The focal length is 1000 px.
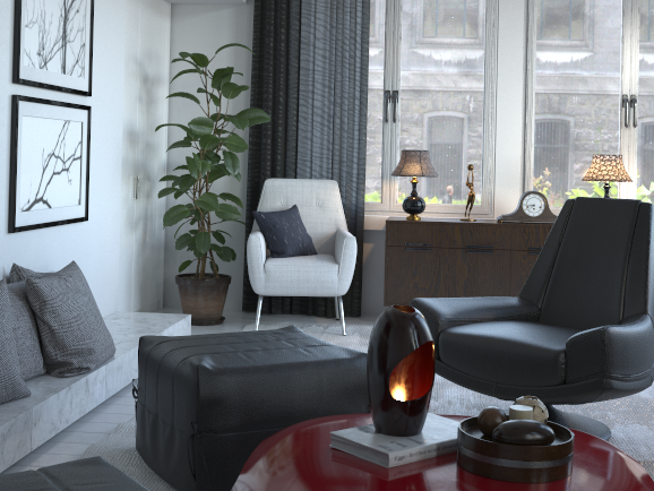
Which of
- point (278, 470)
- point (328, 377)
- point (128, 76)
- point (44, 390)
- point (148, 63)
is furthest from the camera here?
point (148, 63)

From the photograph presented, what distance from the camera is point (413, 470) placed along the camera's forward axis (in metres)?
2.12

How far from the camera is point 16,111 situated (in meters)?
3.78

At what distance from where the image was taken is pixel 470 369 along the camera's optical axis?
11.3ft

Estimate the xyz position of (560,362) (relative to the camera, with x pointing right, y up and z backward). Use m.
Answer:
(0.74, -0.37, -3.19)

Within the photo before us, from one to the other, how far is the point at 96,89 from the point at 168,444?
226 centimetres

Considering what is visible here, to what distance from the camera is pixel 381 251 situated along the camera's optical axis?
613cm

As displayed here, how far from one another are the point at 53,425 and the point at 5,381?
0.83 feet

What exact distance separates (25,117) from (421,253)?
2488 mm

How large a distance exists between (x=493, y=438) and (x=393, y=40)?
14.0ft

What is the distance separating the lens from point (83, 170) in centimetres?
451

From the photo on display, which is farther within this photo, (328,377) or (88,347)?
(88,347)

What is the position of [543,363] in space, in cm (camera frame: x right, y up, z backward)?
(69, -37, -322)

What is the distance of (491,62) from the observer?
5.95 meters

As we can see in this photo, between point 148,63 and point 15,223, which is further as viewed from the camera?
point 148,63

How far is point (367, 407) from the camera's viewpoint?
3.03 meters

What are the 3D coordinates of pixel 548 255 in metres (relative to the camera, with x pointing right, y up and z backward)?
(0.86, -0.04, -3.89)

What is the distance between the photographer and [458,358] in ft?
11.4

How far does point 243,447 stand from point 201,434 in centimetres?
13

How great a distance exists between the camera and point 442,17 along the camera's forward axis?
19.7 ft

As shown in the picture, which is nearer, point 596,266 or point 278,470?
point 278,470

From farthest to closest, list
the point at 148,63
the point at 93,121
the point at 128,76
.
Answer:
the point at 148,63
the point at 128,76
the point at 93,121

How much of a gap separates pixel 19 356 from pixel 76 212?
44.0 inches
